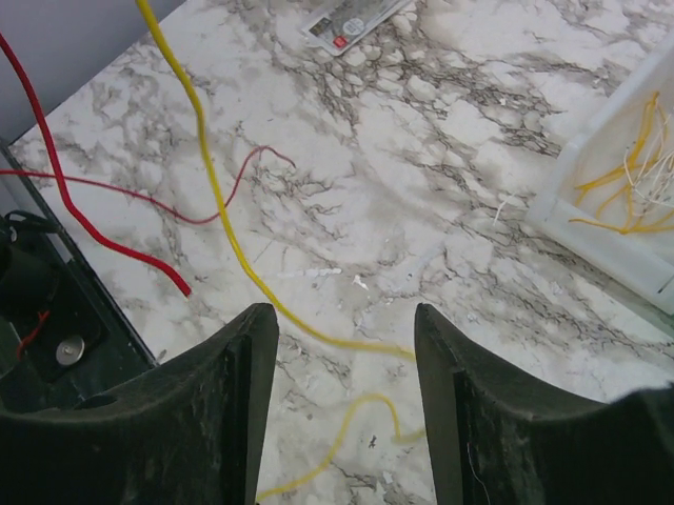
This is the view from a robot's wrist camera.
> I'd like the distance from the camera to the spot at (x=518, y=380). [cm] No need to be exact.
The spot at (x=518, y=380) sits about 8 centimeters away.
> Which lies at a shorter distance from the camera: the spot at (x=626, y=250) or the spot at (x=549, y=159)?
the spot at (x=626, y=250)
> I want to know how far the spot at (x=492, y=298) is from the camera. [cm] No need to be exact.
The spot at (x=492, y=298) sits about 36 centimeters away.
